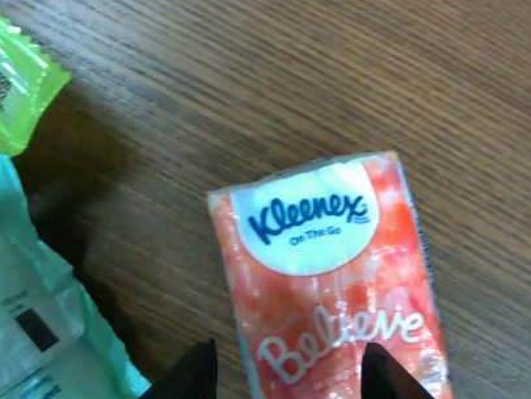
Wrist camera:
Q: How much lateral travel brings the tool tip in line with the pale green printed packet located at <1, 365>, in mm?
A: Left 64mm.
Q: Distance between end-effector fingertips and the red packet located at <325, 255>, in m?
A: About 0.027m.
